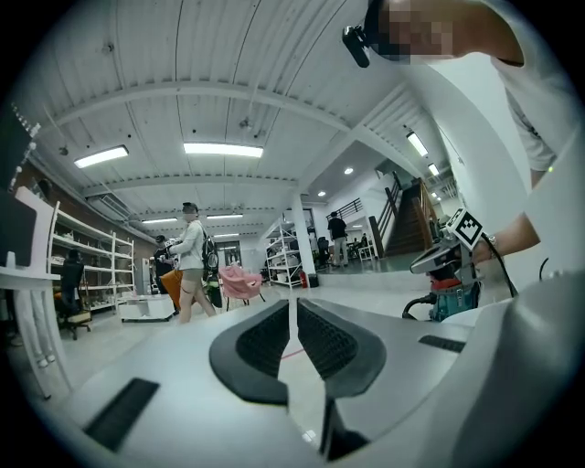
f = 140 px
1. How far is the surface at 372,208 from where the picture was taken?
The surface at 372,208 appears at a camera distance of 425 cm.
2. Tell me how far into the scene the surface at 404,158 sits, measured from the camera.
The distance between the lens and the surface at 404,158 is 302 cm.
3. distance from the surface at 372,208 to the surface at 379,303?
As the crow flies, the surface at 372,208 to the surface at 379,303 is 362 cm.
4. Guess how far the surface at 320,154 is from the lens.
Relative to the camera, the surface at 320,154 sits at a depth of 284 cm.
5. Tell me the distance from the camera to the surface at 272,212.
Looking through the camera, the surface at 272,212 is about 543 cm away.
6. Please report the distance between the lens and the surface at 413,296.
The surface at 413,296 is at a depth of 130 cm.
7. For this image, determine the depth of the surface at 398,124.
The camera is separated from the surface at 398,124 by 203 cm.
